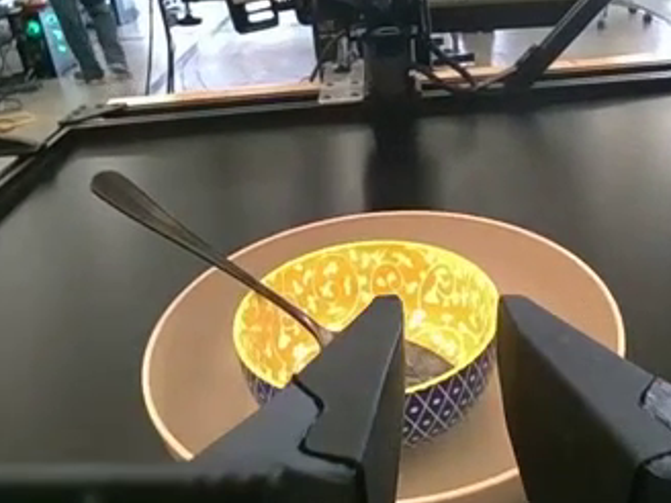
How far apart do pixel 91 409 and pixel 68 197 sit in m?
0.32

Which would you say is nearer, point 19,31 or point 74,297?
point 74,297

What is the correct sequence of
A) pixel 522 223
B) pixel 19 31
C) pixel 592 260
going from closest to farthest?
pixel 592 260, pixel 522 223, pixel 19 31

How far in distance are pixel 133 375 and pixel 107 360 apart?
2.6 centimetres

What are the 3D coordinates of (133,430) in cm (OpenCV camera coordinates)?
(-9.9, 8.9, 34.5)

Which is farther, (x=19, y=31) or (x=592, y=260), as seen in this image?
(x=19, y=31)

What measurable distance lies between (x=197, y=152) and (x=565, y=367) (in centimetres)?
66.2

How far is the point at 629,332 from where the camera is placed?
0.36 metres

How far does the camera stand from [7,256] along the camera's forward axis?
1.775ft

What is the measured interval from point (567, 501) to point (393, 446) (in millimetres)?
22

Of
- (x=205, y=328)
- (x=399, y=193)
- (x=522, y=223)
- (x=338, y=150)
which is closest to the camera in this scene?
(x=205, y=328)

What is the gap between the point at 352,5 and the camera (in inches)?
18.12

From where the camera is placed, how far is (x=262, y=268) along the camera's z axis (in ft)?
1.22

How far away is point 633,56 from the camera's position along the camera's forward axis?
811 mm

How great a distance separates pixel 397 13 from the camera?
2.317ft

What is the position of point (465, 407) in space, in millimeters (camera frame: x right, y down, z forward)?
(52, 62, 265)

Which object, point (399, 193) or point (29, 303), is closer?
point (29, 303)

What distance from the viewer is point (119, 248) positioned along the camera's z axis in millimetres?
527

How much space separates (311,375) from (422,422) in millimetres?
187

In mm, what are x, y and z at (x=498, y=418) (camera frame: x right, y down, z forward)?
(74, 75, 299)

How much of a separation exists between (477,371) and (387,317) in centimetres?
17.1

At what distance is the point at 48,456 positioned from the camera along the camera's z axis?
0.34 metres

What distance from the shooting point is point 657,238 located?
441 mm
